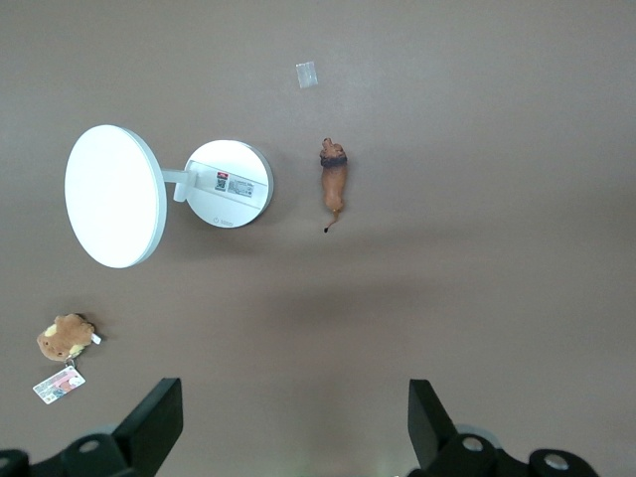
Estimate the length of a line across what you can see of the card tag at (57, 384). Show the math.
True span ≈ 7.9 cm
Endpoints: (39, 396), (78, 373)
Span in pixels = √((78 − 39)² + (396 − 373)²) = 45 px
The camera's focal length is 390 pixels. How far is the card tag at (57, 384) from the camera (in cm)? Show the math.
Depth = focal length × true span / span in pixels = 390 × 7.9 / 45 = 68.5 cm
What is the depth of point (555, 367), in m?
0.581
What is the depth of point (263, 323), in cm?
59.5
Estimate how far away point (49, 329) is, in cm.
59.2
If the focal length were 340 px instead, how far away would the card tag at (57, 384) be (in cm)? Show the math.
Depth = focal length × true span / span in pixels = 340 × 7.9 / 45 = 59.7 cm
